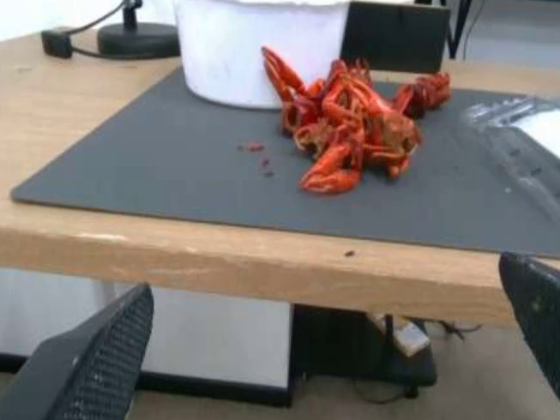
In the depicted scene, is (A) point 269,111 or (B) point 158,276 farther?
(A) point 269,111

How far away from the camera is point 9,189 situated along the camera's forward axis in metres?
0.304

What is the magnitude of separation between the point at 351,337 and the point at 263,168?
3.428 ft

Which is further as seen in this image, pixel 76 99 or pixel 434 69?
pixel 434 69

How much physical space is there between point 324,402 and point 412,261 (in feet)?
3.290

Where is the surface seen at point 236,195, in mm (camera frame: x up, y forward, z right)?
(8, 307, -32)

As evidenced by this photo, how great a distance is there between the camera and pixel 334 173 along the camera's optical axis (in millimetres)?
310

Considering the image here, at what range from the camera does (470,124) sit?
16.72 inches

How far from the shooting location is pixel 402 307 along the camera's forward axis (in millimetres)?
242

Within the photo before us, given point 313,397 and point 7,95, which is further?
point 313,397

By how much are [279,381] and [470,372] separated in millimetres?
632

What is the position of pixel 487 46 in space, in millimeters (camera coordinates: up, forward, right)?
(815, 2832, 1387)

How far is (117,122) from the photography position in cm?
42.0

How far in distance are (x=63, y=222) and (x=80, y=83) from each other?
32.1 centimetres

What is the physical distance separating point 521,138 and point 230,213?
0.877 feet

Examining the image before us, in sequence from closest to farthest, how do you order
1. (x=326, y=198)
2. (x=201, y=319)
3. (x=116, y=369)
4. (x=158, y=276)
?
(x=116, y=369), (x=158, y=276), (x=326, y=198), (x=201, y=319)

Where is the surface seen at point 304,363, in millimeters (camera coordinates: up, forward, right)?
(-340, 1222, 71)

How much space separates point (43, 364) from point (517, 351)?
5.269 ft

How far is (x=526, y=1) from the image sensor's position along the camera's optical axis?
2720 millimetres

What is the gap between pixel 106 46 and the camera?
0.672m

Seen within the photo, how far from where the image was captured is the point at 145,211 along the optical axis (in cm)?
28.3

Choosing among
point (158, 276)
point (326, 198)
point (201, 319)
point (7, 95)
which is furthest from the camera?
point (201, 319)

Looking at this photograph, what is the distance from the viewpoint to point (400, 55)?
0.691 m
